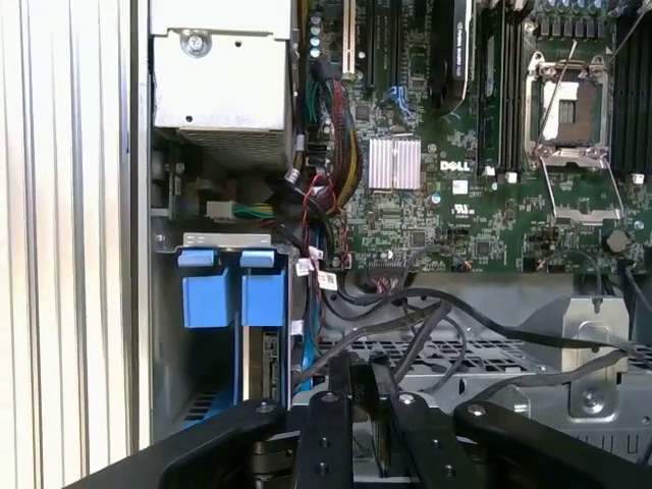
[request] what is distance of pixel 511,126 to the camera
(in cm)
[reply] 34.4
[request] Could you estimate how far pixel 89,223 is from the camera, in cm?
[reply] 34.7
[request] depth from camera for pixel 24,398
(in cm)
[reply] 34.7
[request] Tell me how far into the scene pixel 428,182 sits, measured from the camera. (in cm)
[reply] 34.3
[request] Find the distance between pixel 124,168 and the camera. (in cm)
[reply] 34.9
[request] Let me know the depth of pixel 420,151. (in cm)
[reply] 33.6
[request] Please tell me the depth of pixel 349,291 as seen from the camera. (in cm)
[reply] 35.4
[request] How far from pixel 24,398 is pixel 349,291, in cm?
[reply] 29.8
